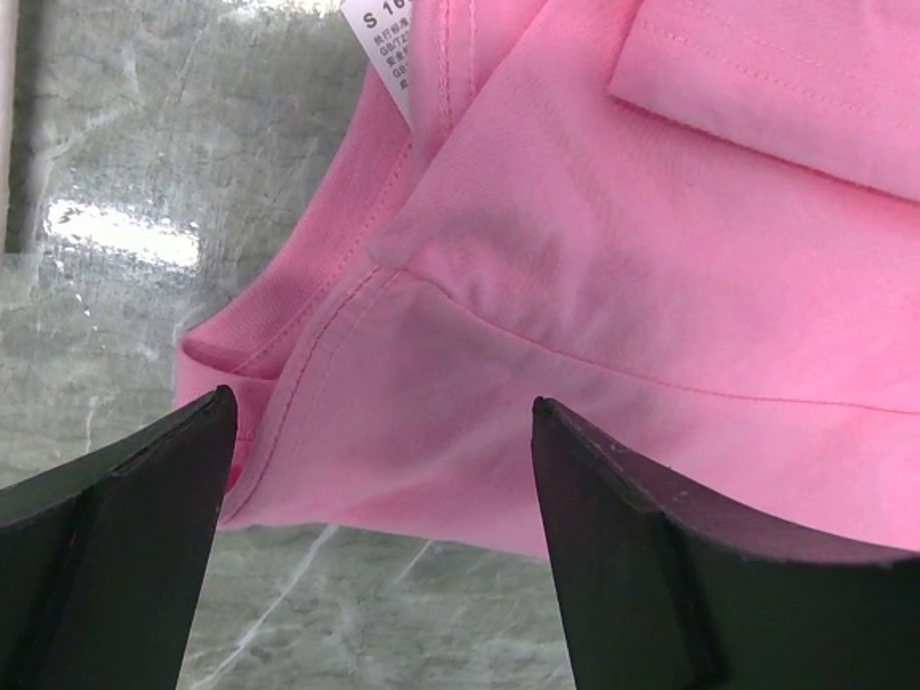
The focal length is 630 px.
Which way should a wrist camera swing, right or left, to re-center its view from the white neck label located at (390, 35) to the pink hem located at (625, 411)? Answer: Right
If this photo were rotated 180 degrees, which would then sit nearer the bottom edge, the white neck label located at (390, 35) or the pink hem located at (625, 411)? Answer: The white neck label
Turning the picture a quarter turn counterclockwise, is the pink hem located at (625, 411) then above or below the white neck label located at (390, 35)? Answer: Above
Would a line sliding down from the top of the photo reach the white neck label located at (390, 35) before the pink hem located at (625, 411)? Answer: Yes
